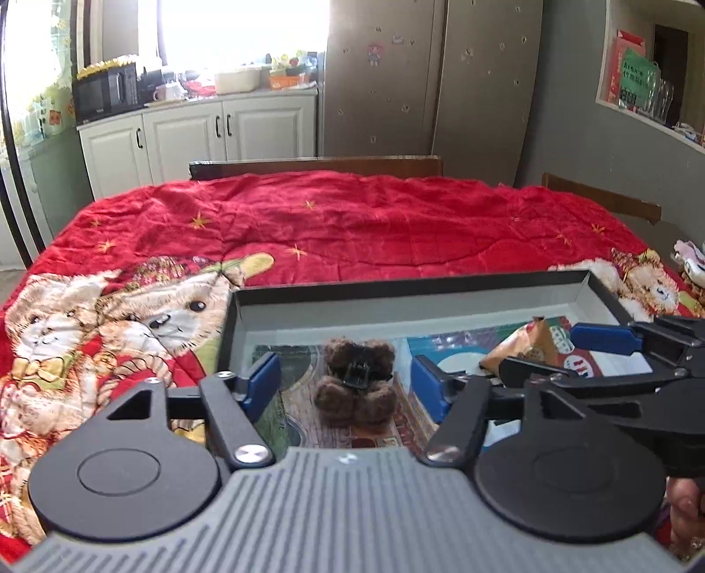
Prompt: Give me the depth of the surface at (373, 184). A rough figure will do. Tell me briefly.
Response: Roughly 44 cm.

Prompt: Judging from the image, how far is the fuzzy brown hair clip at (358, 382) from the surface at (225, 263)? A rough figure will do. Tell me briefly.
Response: ~20 cm

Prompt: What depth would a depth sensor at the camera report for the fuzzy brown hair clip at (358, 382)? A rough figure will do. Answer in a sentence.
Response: I'd say 16 cm.

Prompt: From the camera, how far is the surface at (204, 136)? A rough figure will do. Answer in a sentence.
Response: That's 140 cm.

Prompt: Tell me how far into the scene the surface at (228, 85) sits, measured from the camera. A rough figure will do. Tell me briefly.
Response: Around 135 cm.

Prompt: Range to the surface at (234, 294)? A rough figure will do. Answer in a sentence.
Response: It's about 21 cm away.

